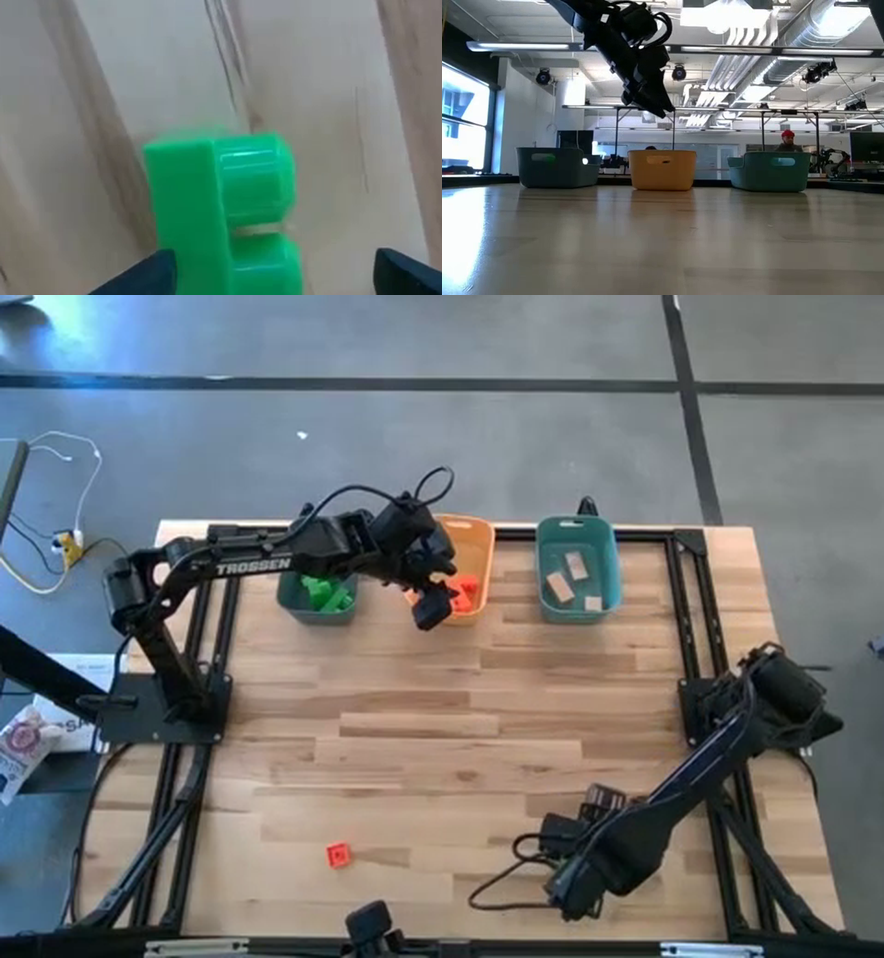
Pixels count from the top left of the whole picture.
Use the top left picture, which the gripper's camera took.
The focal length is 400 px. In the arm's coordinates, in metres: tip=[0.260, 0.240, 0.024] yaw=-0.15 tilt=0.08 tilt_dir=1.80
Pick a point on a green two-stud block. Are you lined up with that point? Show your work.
Green two-stud block: pixel (221, 241)
Spot straight below the gripper: (277, 262)
Offset right in the picture ≈ -0.016 m
Offset up in the picture ≈ 0.007 m
Picture right, in the arm's axes = (cos(yaw), sin(yaw)) = (cos(-0.15), sin(-0.15)) = (0.989, -0.149)
Picture up, in the arm's axes = (-sin(yaw), cos(yaw)) = (0.149, 0.989)
Move = offset right × picture right + offset up × picture up = -0.016 × (0.989, -0.149) + 0.007 × (0.149, 0.989) = (-0.015, 0.009) m
New position = tip + move = (0.260, 0.240) + (-0.015, 0.009) = (0.245, 0.249) m
Distance to move = √((-0.015)² + 0.009²) = 0.017 m
Lined up (within 0.02 m)? 0.017 < 0.02, so yes
